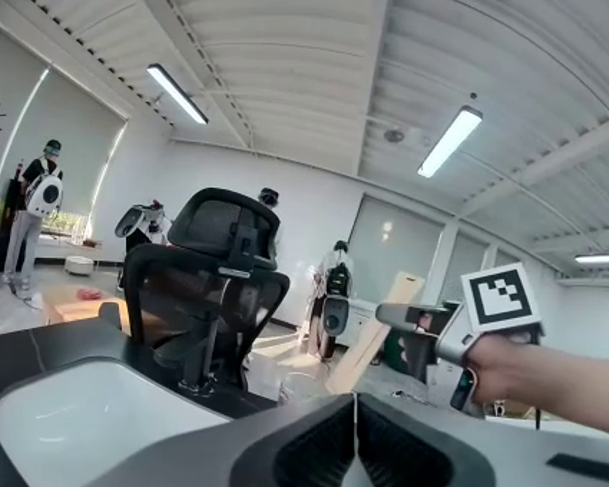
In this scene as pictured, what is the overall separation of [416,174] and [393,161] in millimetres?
413

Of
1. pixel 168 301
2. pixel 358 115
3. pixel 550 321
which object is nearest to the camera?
pixel 168 301

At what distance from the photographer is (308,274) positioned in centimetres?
353.8

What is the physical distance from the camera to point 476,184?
2457 mm

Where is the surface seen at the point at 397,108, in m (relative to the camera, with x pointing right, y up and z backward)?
(0.886, 1.467, -2.026)

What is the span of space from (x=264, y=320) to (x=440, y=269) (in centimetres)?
354.6

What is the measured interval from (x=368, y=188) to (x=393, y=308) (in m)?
3.728

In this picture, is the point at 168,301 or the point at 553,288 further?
the point at 553,288

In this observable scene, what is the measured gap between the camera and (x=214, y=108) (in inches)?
114.09

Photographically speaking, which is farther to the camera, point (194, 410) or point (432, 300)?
point (432, 300)

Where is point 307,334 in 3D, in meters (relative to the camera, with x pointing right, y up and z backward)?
(0.007, -1.350, -3.058)

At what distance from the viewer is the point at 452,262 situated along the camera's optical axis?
128.43 inches

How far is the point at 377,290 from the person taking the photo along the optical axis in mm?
3432

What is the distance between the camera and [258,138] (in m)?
3.828

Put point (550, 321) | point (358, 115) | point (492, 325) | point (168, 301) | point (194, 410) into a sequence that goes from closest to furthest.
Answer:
point (492, 325)
point (194, 410)
point (168, 301)
point (358, 115)
point (550, 321)

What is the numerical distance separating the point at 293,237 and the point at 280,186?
2.996 feet

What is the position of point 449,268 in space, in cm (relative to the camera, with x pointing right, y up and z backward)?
(253.7, -36.2, -325.1)

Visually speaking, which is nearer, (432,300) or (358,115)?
(358,115)

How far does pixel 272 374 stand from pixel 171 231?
5.866 feet

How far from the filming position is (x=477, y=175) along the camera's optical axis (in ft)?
7.515

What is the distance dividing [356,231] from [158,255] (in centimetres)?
341.3

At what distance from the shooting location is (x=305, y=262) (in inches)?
140.73

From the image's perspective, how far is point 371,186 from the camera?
3.657 meters
